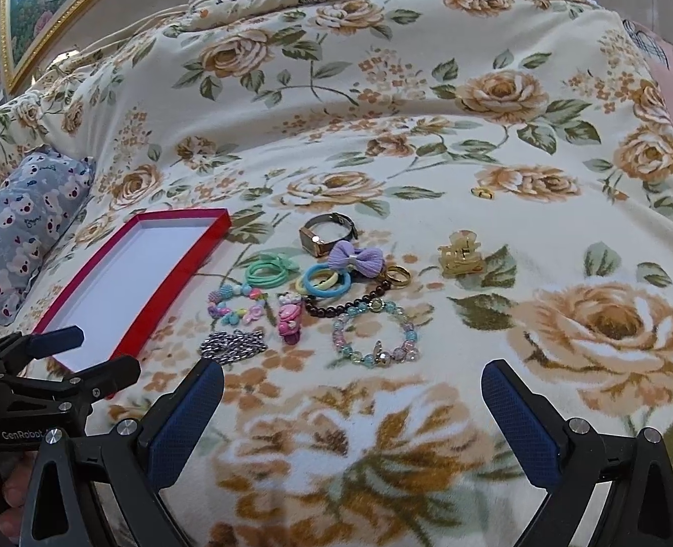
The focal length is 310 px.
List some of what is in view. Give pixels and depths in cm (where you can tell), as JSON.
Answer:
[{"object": "purple bow", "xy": [357, 260], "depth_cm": 27.2}, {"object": "pale bead bracelet", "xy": [377, 336]}, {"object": "grey patterned pillow", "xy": [25, 227]}, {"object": "silver chain", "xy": [235, 346]}, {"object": "watch", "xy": [323, 233], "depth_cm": 35.0}, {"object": "small gold ring", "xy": [484, 192]}]

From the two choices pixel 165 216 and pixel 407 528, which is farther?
pixel 165 216

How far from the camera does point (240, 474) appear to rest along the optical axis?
150mm

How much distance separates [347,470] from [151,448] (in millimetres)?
117

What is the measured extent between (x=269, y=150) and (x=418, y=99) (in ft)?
1.055

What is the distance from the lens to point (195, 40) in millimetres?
524

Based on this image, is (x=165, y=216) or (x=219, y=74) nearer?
(x=165, y=216)

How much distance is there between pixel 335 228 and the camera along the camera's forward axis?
1.161 feet

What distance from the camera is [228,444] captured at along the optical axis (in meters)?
0.166

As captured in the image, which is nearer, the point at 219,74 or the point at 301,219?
the point at 301,219

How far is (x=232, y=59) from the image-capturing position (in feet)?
1.787

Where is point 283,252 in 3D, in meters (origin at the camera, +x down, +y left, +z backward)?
(-0.024, 0.059, -0.340)

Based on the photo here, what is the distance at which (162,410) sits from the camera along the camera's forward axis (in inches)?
3.02

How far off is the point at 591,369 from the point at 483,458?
0.099 metres

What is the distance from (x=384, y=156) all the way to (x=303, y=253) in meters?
0.259

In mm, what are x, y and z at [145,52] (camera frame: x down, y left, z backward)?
(-557, 496, -520)

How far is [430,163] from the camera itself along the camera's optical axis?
0.435 metres

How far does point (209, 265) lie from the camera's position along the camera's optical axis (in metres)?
0.357
